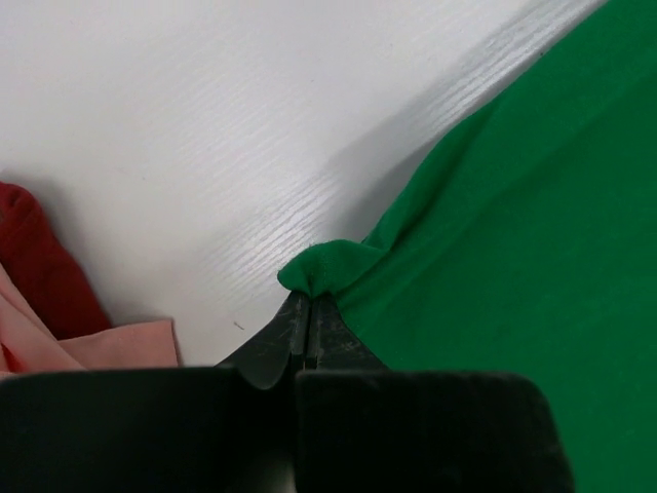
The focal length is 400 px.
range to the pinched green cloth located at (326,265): 15.0 centimeters.
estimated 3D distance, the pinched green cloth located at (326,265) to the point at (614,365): 16.3 centimeters.
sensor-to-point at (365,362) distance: 8.0 centimeters.
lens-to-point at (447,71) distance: 18.7 centimeters.
